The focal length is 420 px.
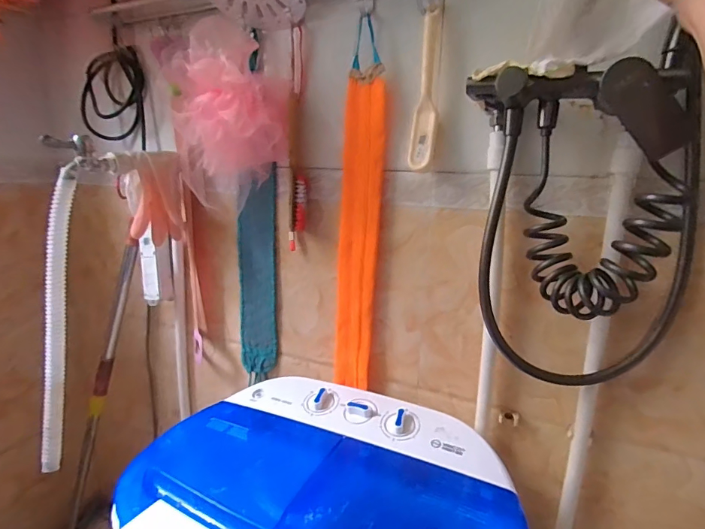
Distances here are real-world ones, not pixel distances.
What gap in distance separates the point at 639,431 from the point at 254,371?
634 mm

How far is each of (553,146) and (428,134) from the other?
6.33 inches

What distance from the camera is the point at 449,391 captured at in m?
0.67

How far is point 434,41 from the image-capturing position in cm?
55.9

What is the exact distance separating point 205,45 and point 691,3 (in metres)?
0.56

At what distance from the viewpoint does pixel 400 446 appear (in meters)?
0.58

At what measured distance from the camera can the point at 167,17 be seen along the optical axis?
0.74 m

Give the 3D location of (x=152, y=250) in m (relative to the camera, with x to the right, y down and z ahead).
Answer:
(-0.402, -0.028, 0.840)

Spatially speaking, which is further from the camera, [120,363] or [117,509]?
[120,363]

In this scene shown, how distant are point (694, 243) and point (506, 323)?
236mm

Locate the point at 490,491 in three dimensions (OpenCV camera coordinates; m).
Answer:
(0.167, 0.275, 0.509)

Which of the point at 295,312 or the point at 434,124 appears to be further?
the point at 295,312

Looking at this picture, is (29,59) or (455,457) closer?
(455,457)

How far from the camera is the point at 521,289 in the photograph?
58.1 cm

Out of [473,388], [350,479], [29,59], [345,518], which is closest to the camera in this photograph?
[345,518]

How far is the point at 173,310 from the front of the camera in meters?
0.88

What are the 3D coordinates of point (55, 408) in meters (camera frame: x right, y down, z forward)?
(-0.472, 0.228, 0.665)

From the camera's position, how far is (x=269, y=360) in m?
0.80

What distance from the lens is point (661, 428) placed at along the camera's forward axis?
1.794 ft

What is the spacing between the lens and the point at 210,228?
79.0 centimetres

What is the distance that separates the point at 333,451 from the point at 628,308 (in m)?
0.43

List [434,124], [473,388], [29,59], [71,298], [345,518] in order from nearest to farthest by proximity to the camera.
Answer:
[345,518], [434,124], [473,388], [29,59], [71,298]

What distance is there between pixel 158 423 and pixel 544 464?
84.5 centimetres
